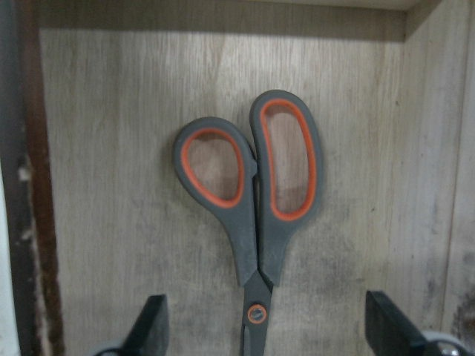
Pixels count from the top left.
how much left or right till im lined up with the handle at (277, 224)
Right: 8 mm

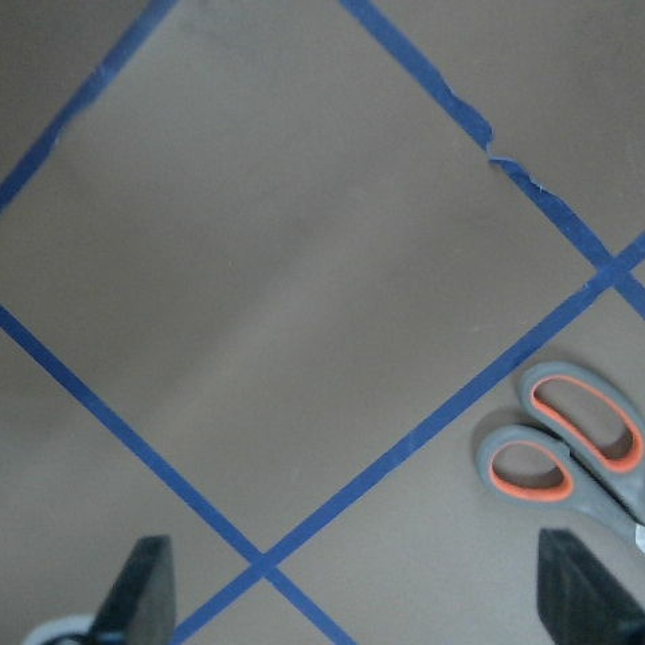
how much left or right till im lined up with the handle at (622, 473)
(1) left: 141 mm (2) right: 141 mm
2

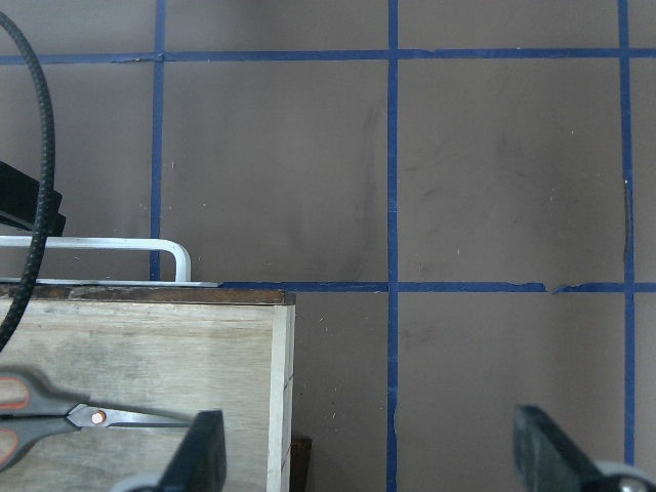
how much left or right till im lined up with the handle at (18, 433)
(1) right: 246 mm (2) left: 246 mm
2

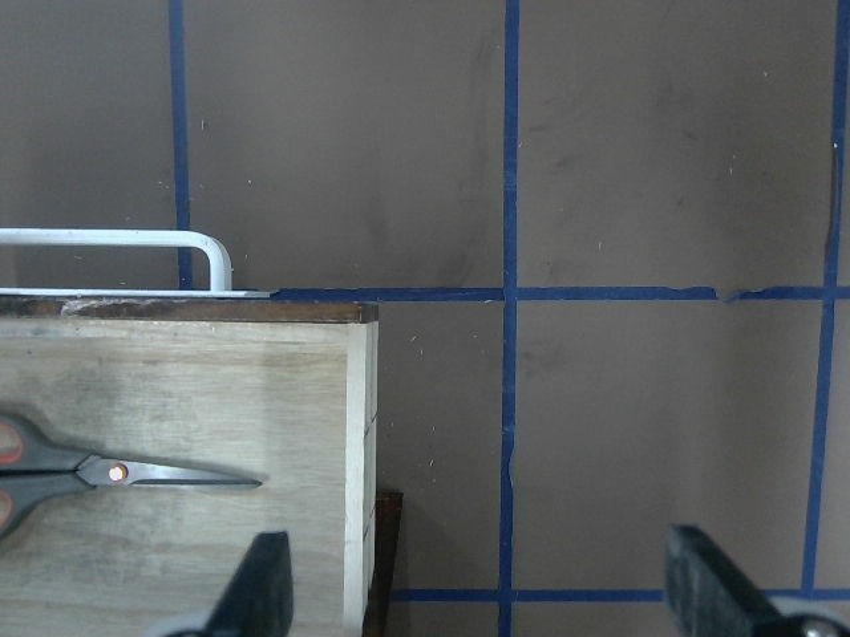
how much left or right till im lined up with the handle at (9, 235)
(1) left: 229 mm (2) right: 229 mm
1

